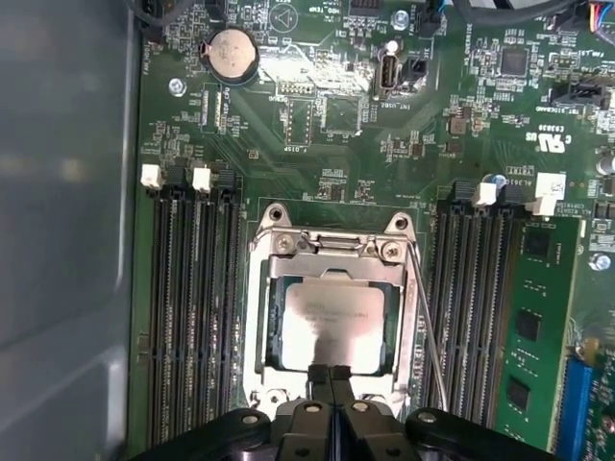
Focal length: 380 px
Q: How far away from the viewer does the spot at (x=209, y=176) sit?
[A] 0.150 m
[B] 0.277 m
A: A
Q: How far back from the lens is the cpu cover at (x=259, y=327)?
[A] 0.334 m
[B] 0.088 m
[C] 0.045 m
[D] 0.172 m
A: D
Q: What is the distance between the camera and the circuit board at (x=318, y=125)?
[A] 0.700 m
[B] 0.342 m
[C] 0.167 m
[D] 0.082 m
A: C
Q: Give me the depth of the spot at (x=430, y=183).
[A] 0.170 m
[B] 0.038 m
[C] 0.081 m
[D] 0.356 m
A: A
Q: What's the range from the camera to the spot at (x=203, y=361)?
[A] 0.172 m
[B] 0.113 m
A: A
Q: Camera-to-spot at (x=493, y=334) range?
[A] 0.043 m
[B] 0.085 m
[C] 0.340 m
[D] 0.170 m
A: D
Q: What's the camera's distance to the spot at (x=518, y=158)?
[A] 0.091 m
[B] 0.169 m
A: B
